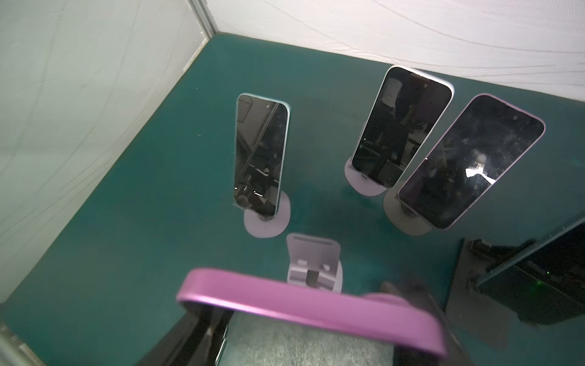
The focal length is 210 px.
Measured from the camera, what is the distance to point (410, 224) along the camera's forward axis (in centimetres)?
32.5

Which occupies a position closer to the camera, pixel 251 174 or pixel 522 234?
pixel 251 174

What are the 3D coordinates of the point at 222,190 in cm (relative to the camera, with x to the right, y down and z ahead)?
(-15.3, 2.5, 38.9)

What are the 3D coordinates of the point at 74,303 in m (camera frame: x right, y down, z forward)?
(-0.379, 0.196, 0.338)

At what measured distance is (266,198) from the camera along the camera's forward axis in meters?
0.28

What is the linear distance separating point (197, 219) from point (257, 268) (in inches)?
5.65

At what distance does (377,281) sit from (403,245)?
66 mm

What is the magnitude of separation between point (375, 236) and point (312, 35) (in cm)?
46.1

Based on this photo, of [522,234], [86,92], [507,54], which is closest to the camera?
[522,234]

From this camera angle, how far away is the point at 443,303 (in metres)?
0.28

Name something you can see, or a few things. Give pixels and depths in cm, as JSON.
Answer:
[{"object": "empty lilac stand", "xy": [313, 269], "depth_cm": 25.9}, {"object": "pink phone", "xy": [285, 294], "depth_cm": 5.2}]

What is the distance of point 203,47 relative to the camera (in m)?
0.60

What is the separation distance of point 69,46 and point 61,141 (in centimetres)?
16.2

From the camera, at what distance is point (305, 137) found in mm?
416

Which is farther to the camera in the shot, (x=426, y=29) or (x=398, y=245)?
(x=426, y=29)

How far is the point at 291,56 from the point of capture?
51.8cm

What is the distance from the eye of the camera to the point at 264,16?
0.52m

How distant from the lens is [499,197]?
1.072 ft
